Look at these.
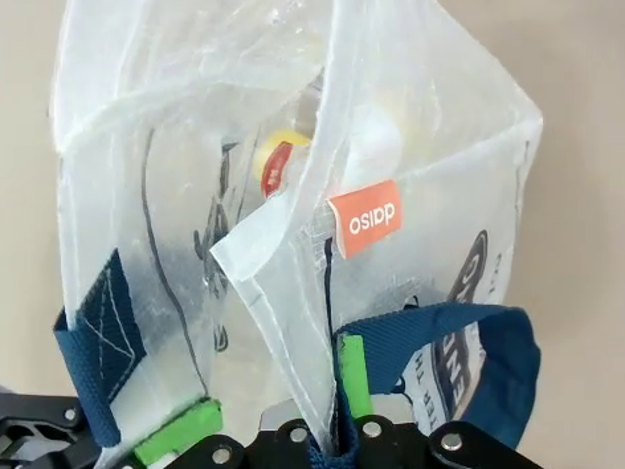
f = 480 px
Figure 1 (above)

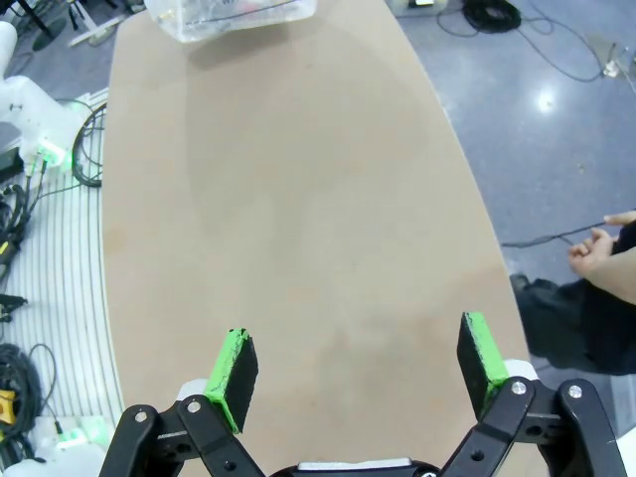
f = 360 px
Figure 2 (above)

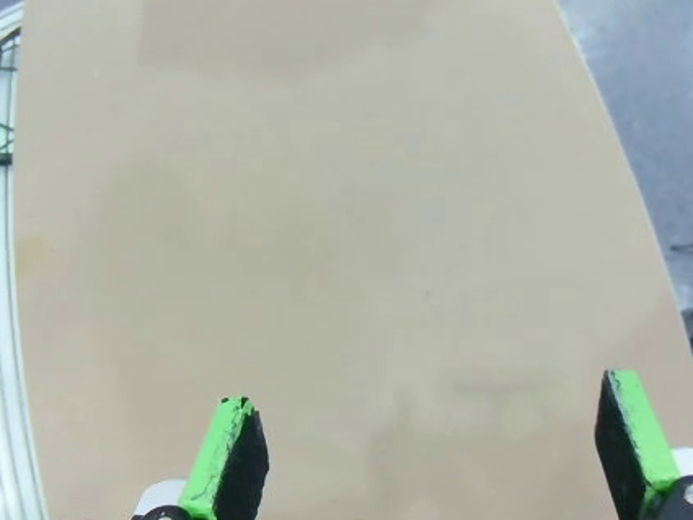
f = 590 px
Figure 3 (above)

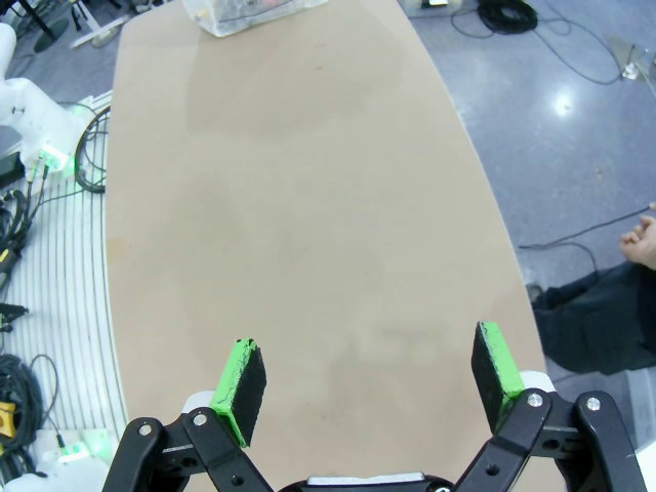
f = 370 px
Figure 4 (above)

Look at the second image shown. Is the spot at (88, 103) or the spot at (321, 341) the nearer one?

spot at (321, 341)

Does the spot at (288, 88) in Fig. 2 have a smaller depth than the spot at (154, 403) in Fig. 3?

No.

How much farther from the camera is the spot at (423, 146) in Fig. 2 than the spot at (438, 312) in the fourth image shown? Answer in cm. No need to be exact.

7

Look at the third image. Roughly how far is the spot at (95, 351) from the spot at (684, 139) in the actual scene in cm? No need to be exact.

135

